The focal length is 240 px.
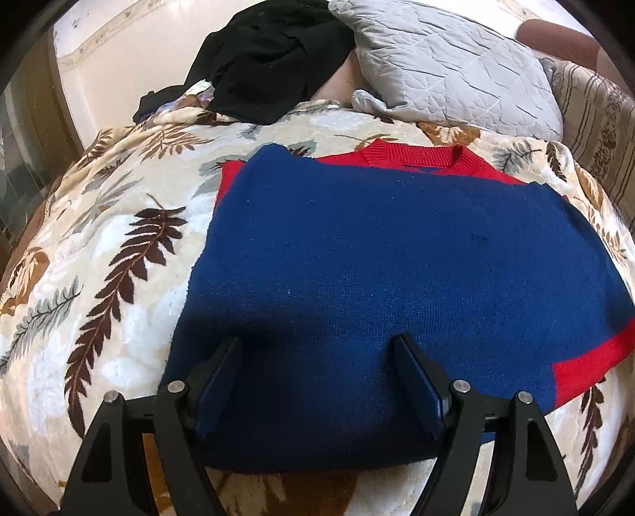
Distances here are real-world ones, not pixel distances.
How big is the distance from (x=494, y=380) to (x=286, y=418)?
0.10 m

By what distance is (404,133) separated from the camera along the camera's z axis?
1.010 feet

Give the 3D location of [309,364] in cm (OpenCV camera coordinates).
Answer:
(-0.3, 4.0, 10.3)

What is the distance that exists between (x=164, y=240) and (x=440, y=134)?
411 mm

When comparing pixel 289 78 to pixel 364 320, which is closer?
pixel 364 320

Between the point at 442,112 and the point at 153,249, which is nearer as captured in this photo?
the point at 153,249

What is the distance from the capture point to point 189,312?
0.363 ft

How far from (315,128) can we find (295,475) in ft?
1.28

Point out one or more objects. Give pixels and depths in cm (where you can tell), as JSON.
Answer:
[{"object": "folded blue-and-red knitted sweater", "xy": [397, 278], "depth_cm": 12.0}, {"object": "grey quilted pillow", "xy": [456, 67]}]

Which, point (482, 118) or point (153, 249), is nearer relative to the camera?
point (153, 249)

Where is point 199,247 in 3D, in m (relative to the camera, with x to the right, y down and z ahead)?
(-0.091, -0.020, 0.173)

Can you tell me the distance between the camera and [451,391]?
2.65 inches

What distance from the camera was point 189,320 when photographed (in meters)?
0.11

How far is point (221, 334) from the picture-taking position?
107 millimetres

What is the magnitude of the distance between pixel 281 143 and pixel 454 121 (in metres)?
0.30

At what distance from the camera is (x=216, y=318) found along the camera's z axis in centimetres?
10.9

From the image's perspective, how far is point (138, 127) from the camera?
406mm

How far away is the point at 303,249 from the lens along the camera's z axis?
0.434ft
